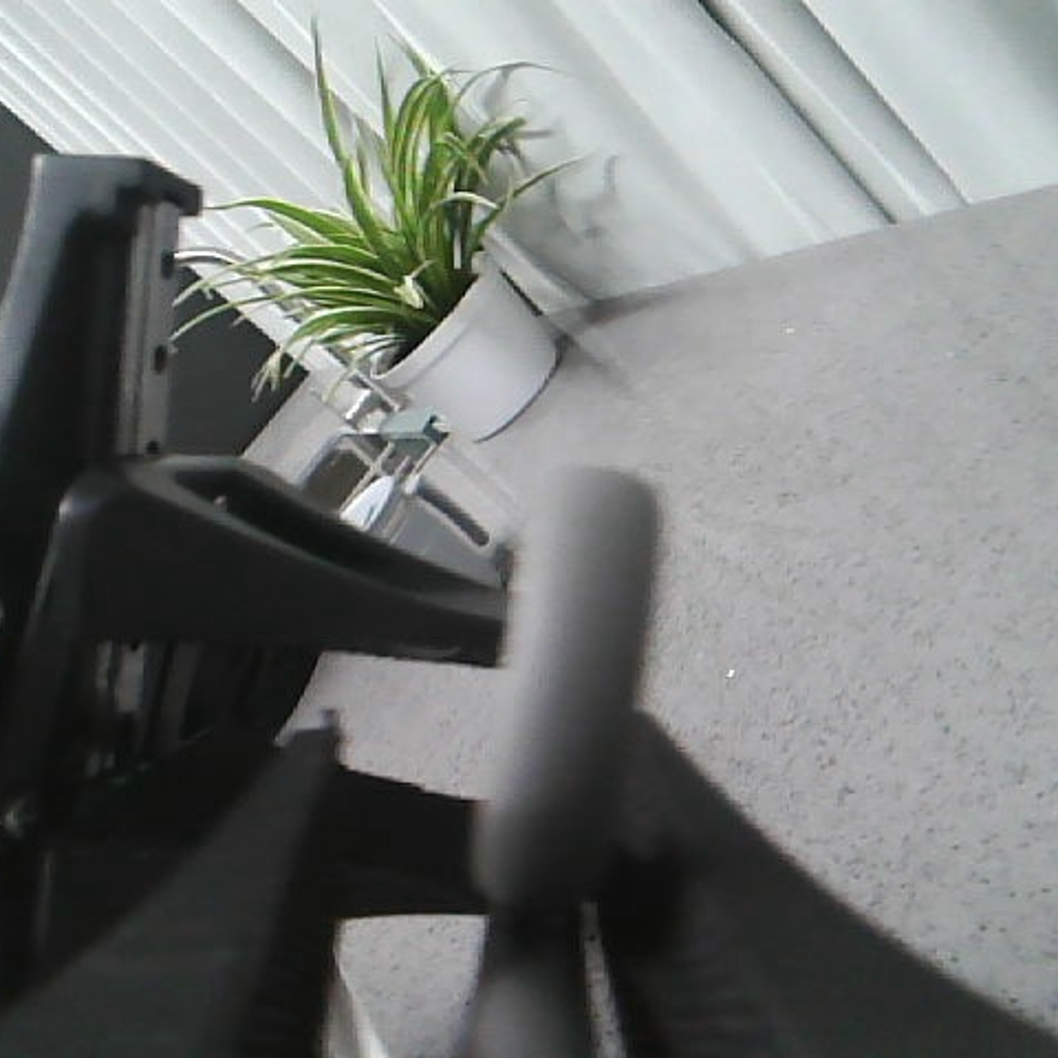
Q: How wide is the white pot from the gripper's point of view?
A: roughly 0.142 m
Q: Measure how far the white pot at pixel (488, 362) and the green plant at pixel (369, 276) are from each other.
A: roughly 0.146 m
